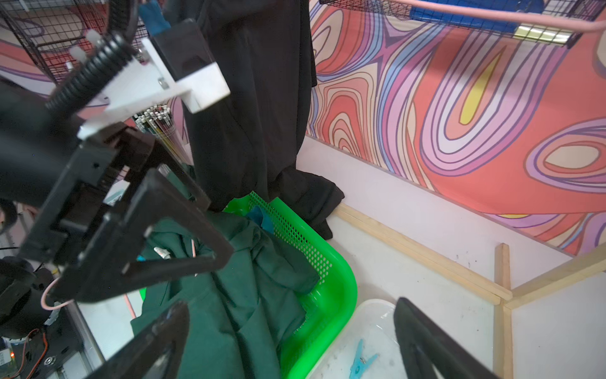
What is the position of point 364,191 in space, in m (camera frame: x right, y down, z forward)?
(0.204, 0.007, 0.600)

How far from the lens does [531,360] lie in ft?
1.152

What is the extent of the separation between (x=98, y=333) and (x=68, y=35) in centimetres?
56.8

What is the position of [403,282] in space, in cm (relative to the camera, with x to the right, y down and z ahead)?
(22.8, 17.9, 43.6)

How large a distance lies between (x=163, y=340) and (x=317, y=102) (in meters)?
0.739

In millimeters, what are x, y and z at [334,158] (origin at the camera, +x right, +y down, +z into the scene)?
(135, -93, 694)

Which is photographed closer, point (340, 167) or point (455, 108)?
point (455, 108)

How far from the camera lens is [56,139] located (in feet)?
0.385

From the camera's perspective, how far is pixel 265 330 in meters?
0.286

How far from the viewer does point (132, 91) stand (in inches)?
5.04

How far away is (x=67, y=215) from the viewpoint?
11.2 cm

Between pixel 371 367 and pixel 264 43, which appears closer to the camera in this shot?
pixel 264 43

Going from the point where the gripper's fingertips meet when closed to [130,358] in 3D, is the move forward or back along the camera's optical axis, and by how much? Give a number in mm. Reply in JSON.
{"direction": "back", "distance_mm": 36}

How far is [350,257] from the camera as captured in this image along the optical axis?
0.468 m

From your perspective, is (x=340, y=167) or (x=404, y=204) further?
(x=340, y=167)

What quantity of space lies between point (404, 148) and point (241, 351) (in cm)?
61.2

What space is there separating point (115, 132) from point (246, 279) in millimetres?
262

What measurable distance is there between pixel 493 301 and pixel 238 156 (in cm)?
53.3

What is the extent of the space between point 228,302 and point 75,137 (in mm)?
268

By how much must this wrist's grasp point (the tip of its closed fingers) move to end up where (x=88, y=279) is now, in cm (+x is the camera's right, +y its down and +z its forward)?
(-10.2, -0.9, 1.0)

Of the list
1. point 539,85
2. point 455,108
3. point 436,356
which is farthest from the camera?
point 455,108

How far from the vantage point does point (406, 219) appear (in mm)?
540

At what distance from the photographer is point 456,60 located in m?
0.462

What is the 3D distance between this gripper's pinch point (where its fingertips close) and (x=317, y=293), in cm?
34.2

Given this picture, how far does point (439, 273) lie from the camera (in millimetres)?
447

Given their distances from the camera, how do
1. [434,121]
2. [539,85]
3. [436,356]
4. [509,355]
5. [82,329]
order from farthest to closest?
[434,121] → [539,85] → [82,329] → [509,355] → [436,356]

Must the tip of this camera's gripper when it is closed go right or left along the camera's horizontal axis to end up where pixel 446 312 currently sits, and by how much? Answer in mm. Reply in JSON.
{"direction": "right", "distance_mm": 291}
